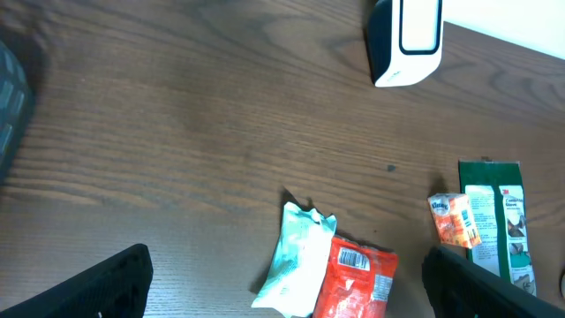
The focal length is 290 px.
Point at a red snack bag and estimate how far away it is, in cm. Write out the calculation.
Location: (362, 266)
Edge pixels: (325, 277), (389, 293)
Span in pixels = √((389 − 325)² + (293 − 277)²) = 66 px
Physical span ≈ 8.9 cm
Depth = focal length × physical span ÷ span in pixels = 290 × 8.9 ÷ 66 = 39.1 cm
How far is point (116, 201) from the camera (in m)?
0.315
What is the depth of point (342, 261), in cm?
36.2
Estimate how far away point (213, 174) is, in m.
0.351
